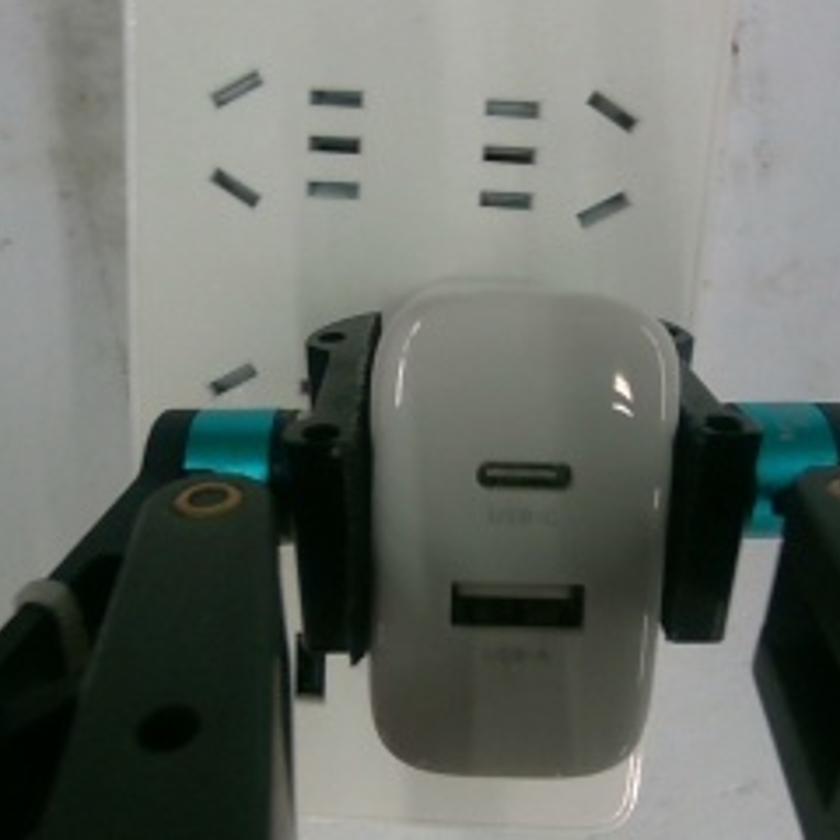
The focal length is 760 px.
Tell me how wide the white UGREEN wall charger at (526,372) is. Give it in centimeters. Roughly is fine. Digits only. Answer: 3
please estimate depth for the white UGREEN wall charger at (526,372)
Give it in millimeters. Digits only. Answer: 87
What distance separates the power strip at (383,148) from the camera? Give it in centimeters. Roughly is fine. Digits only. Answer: 11
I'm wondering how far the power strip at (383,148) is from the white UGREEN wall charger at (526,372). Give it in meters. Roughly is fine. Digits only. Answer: 0.04
